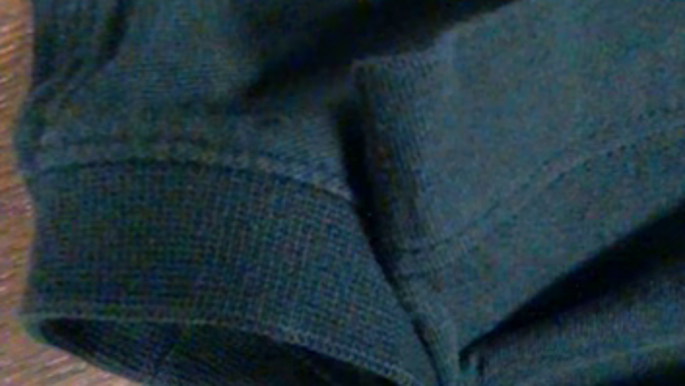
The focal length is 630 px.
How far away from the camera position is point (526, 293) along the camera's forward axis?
99 millimetres

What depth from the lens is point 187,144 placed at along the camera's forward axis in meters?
0.09

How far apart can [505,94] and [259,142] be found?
39 mm

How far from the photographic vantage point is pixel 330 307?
0.295 ft

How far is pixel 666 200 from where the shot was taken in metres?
0.10

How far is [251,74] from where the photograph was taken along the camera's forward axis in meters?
0.10

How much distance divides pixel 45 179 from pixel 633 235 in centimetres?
9.1

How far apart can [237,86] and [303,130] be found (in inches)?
0.50

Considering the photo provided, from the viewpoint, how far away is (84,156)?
0.313 ft

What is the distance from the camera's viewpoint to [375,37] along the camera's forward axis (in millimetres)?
99

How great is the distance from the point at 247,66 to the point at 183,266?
0.03m

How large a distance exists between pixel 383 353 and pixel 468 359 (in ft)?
0.05

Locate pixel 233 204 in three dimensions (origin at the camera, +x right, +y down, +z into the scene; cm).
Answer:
(-1.5, 0.2, 9.2)

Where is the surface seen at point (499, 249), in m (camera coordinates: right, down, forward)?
(0.025, 0.009, 0.098)

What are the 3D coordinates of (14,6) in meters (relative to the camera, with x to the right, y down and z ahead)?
(-0.045, -0.026, 0.096)

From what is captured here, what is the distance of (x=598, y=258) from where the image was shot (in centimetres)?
10.0

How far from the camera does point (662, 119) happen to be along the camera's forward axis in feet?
0.33
